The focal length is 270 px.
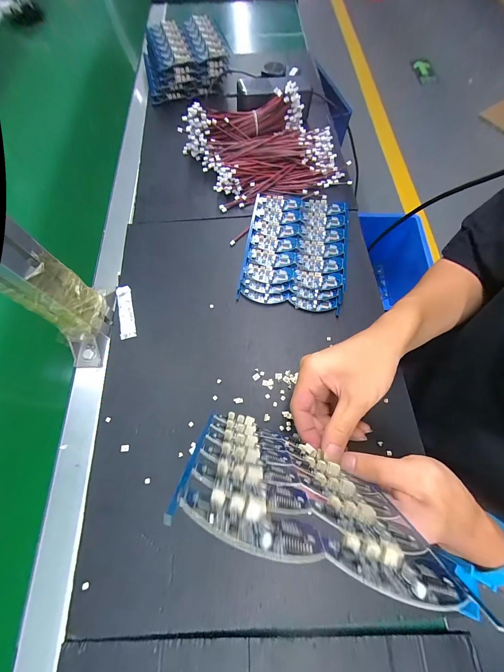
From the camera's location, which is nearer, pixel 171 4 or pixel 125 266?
pixel 125 266

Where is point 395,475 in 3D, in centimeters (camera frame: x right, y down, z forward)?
(10.4, 10.1, 19.5)

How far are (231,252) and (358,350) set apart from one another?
0.248m

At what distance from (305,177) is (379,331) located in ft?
1.063

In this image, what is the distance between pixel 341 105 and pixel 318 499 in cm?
159.4

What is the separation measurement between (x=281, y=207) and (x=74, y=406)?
0.389 m

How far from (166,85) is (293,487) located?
2.219ft

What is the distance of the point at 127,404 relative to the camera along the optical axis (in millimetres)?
313

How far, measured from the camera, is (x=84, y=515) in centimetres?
27.3

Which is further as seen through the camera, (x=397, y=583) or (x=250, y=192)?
(x=250, y=192)

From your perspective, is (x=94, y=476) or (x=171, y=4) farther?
(x=171, y=4)

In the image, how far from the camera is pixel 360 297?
0.359 m

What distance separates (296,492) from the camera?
0.151 meters

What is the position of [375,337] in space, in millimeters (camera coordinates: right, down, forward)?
(109, 1, 234)

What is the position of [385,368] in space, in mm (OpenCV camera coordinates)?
(112, 27, 226)

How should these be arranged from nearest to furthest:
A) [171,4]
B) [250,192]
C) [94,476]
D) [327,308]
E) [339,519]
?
[339,519] < [94,476] < [327,308] < [250,192] < [171,4]

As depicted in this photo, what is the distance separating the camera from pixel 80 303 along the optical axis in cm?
28.7

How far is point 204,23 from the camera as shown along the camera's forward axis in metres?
0.484

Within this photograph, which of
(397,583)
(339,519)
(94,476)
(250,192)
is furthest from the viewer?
(250,192)

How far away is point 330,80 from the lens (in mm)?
1076

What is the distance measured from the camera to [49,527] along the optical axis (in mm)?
277

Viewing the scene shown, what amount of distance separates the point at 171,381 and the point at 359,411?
21.2 cm

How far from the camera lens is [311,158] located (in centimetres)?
43.0
